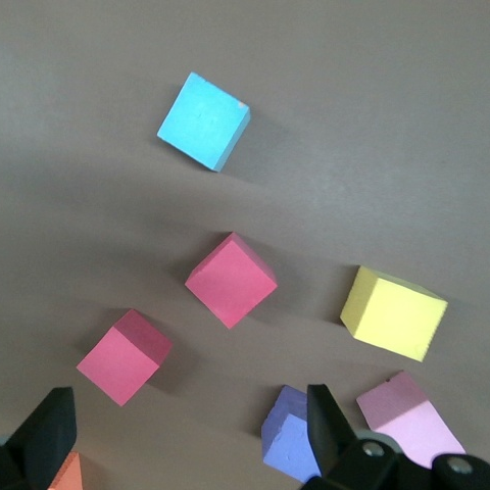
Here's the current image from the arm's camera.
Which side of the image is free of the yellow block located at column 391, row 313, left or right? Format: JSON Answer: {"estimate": "left"}
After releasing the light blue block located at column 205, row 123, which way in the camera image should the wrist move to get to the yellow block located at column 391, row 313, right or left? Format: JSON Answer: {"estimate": "right"}
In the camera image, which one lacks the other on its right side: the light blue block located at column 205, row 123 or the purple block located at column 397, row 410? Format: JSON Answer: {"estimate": "the purple block"}
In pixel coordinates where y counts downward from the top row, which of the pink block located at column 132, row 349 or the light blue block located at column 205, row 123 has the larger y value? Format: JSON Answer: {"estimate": "the pink block"}
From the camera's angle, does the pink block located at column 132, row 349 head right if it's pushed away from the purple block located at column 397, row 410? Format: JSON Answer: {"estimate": "no"}
